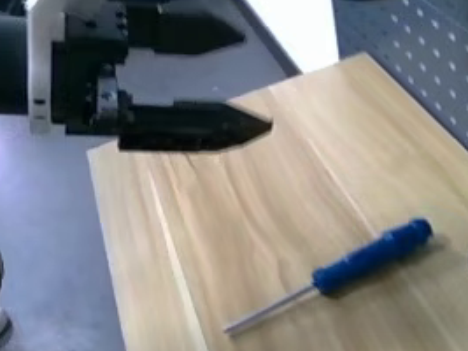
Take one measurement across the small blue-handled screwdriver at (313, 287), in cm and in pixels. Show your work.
Actual span ≈ 15.3 cm
Edge pixels: (228, 333), (430, 226)
Span in the image = √((430 − 228)² + (333 − 226)²) = 229 px
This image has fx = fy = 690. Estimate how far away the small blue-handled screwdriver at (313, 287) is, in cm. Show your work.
Depth = focal length × actual span / span in the image = 690 × 15.3 / 229 = 46.1 cm
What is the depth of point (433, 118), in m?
0.57
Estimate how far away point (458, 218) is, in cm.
47.4
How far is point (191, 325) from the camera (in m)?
0.48
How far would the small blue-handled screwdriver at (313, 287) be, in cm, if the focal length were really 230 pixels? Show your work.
Depth = focal length × actual span / span in the image = 230 × 15.3 / 229 = 15.4 cm
